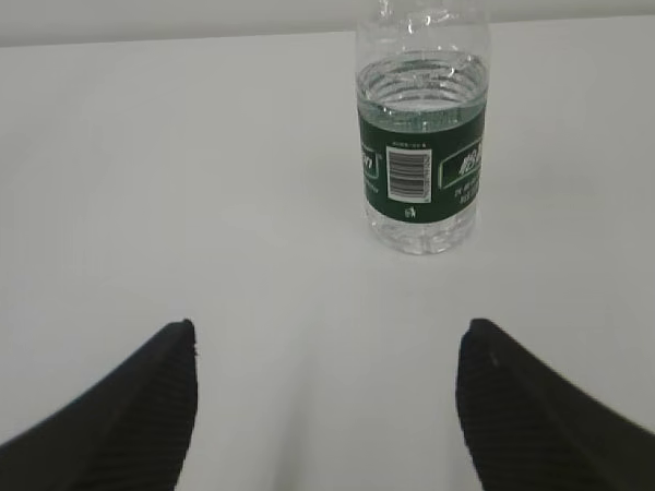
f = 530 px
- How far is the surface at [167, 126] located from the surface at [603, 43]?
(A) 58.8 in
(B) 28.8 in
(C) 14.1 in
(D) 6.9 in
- C
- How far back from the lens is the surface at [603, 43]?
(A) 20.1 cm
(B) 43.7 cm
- B
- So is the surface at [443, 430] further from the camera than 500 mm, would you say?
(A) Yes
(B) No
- B
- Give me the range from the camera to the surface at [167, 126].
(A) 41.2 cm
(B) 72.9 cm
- A
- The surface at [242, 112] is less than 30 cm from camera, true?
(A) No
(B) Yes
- A
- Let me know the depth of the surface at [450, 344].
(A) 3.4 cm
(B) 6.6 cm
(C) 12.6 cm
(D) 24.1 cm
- D
